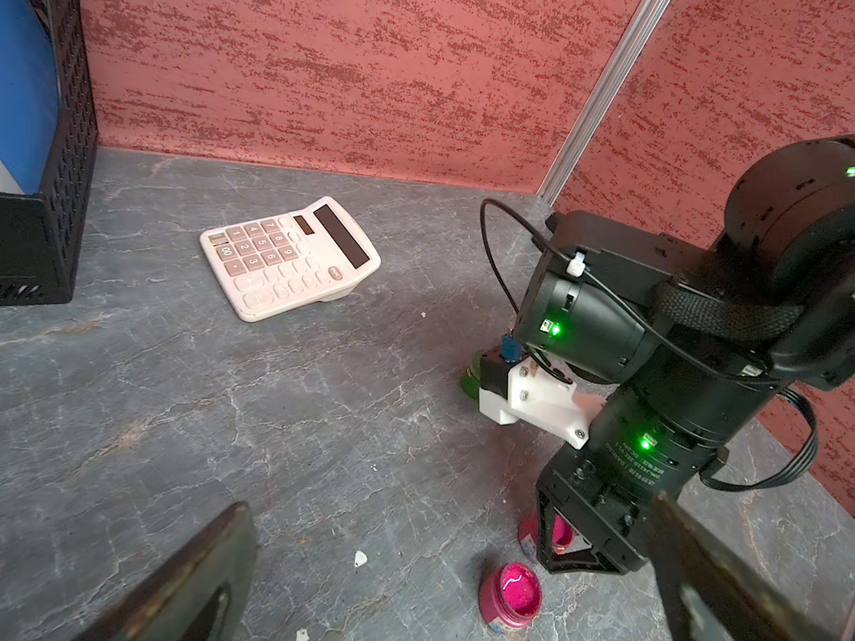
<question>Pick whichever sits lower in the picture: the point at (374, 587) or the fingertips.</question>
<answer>the point at (374, 587)</answer>
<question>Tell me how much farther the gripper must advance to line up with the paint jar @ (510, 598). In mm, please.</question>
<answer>84mm</answer>
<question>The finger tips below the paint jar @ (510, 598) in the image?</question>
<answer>no</answer>
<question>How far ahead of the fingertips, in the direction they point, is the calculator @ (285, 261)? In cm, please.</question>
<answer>30cm</answer>
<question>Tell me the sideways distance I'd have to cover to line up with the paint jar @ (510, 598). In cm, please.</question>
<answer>right 4cm</answer>
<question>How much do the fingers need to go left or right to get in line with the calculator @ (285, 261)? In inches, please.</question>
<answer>left 6in</answer>
